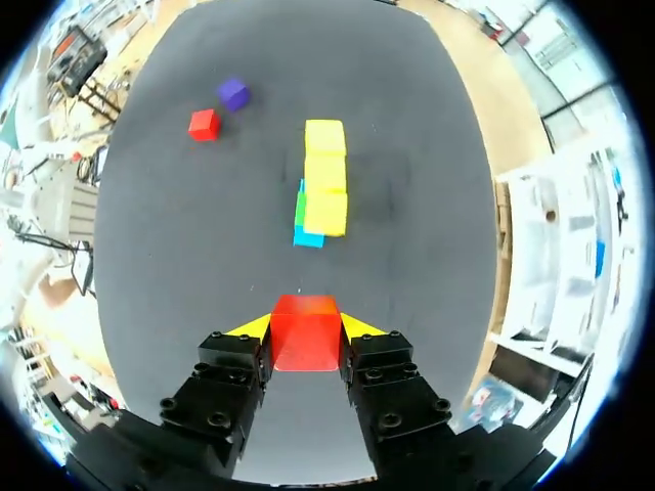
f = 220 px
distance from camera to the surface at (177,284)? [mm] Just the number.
232
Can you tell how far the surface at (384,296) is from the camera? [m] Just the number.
0.251
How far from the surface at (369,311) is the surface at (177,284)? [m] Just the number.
0.245
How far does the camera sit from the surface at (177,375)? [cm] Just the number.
22.5
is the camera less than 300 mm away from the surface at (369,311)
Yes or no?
Yes
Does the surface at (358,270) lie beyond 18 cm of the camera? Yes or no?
Yes
